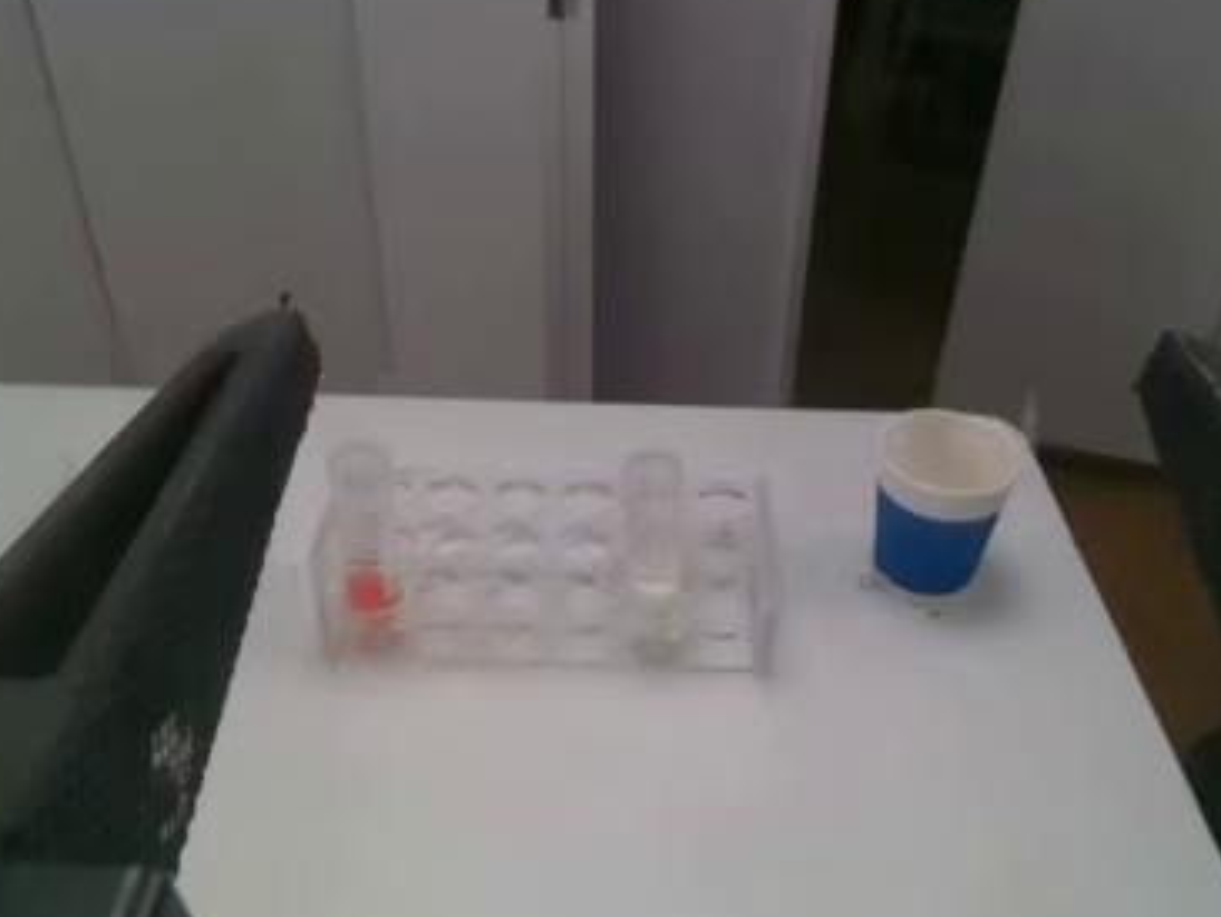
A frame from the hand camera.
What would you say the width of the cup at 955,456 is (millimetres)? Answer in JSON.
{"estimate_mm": 63}
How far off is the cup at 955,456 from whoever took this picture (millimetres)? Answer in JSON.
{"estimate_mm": 607}
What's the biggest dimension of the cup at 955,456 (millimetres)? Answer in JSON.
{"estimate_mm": 101}
